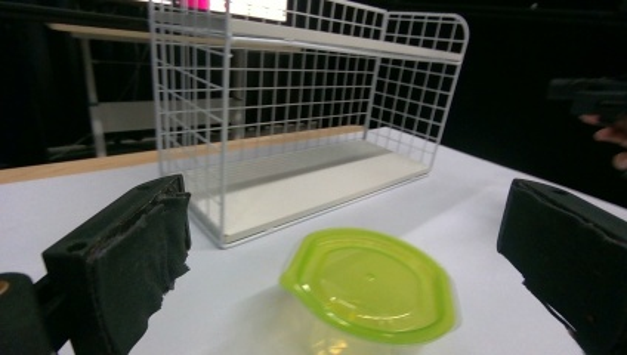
**Question:** Find out if the point at (355,156) is farther than 100 cm from the camera
**Answer:** No

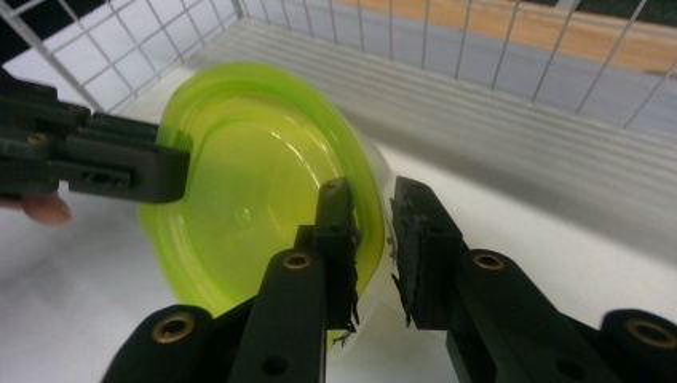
**Question:** Find out if the point at (123,221) is farther than 10 cm from the camera
**Answer:** Yes

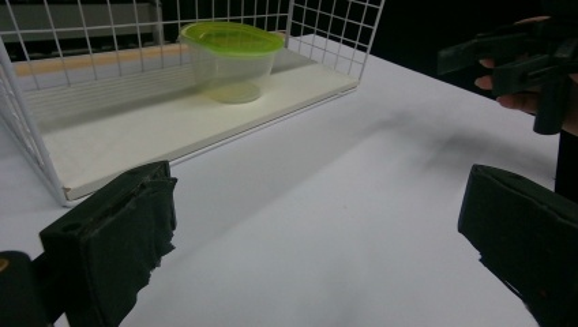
**Question:** Find out if the point at (180,106) is farther than 70 cm from the camera
**Answer:** No

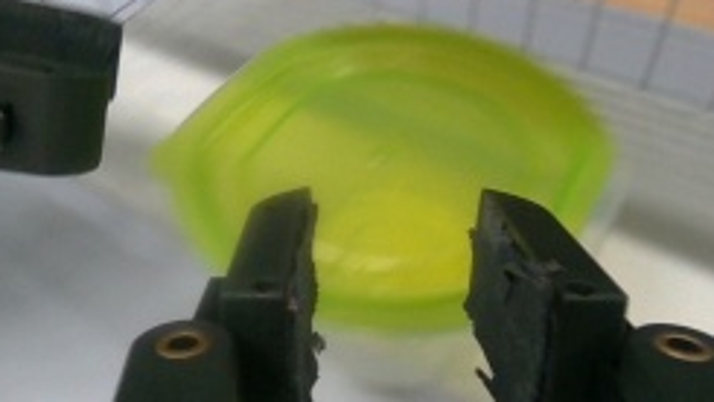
**Question:** Find out if the point at (697,318) is farther than 10 cm from the camera
**Answer:** Yes

